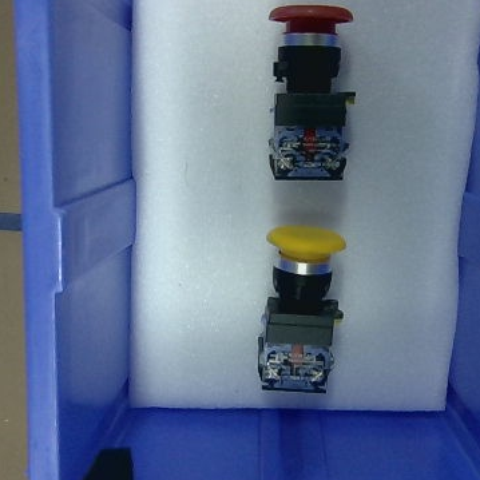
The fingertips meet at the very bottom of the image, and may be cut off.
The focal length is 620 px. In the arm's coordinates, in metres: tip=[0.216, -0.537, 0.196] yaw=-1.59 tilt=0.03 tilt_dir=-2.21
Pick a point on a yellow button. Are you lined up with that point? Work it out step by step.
Yellow button: at (300, 242)
Where the gripper would land: (300, 320)
Gap right in the image ≈ 0.001 m
Gap up in the image ≈ 0.037 m
Image right, in the arm's axes = (cos(yaw), sin(yaw)) = (cos(-1.59), sin(-1.59)) = (-0.019, -1.000)
Image up, in the arm's axes = (-sin(yaw), cos(yaw)) = (1.000, -0.019)
Move = gap right × image right + gap up × image up = 0.001 × (-0.019, -1.000) + 0.037 × (1.000, -0.019) = (0.037, -0.002) m
Target = tip + move = (0.216, -0.537) + (0.037, -0.002) = (0.253, -0.539) m
Length of the move = √(0.037² + (-0.002)²) = 0.037 m
Lined up (within 0.02 m)? 0.037 ≥ 0.02, so no
